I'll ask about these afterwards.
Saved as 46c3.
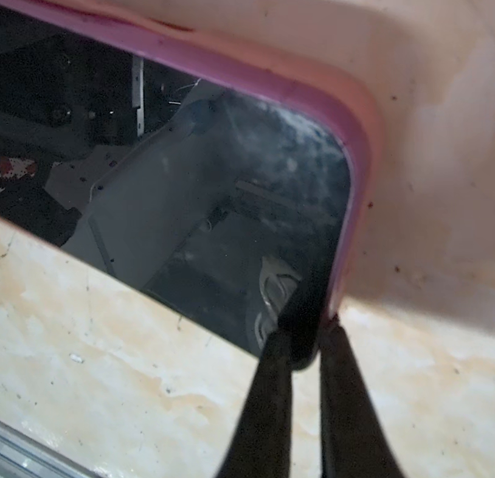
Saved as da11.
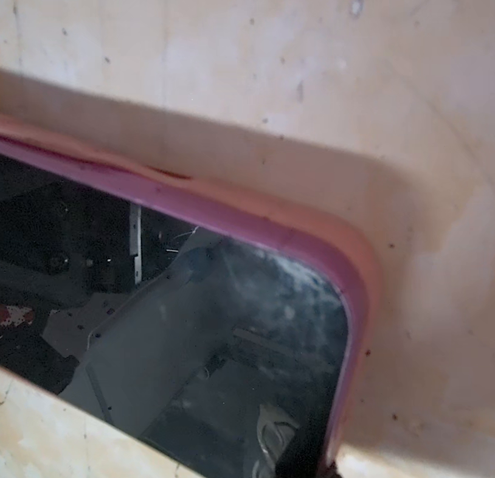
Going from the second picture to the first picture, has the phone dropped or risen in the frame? risen
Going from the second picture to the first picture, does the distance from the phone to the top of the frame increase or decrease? decrease
